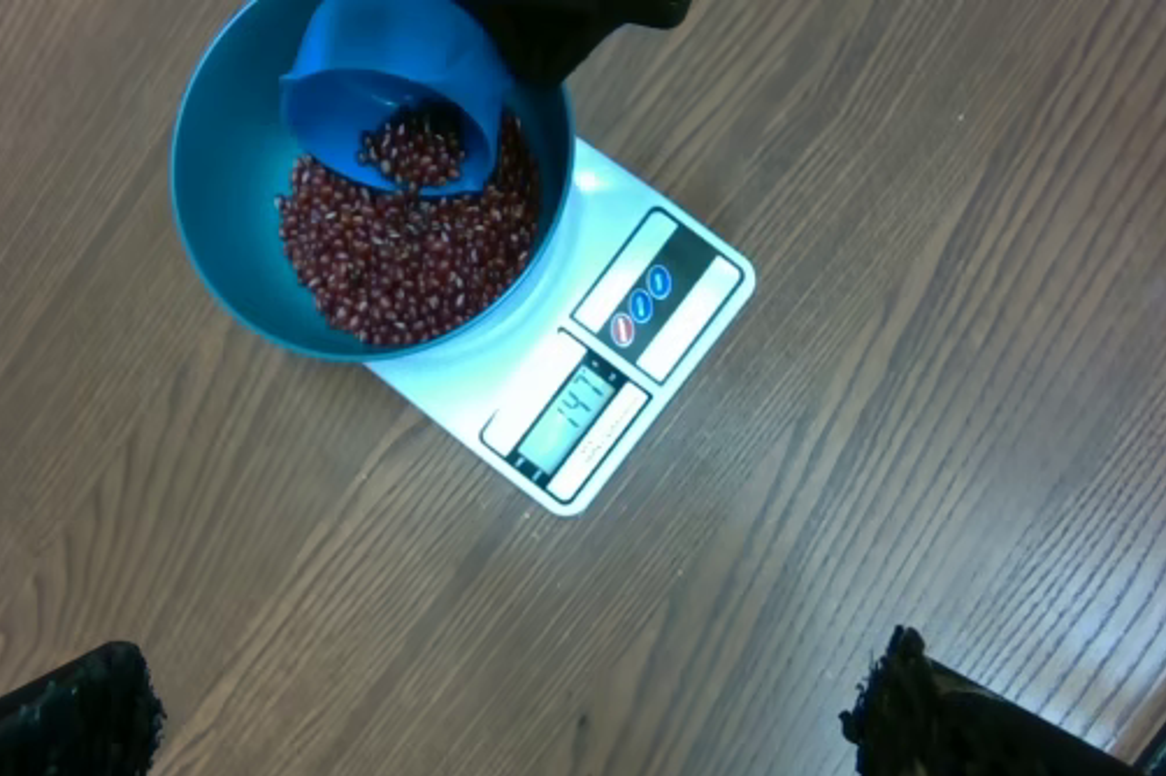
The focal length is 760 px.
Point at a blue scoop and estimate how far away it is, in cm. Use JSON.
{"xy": [393, 54], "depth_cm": 26.4}
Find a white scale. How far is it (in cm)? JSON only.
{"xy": [549, 386], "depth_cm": 36.4}
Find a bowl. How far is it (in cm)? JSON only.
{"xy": [233, 152], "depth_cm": 33.6}
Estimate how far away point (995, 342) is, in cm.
35.2
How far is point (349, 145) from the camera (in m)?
0.327
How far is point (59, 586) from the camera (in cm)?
41.6
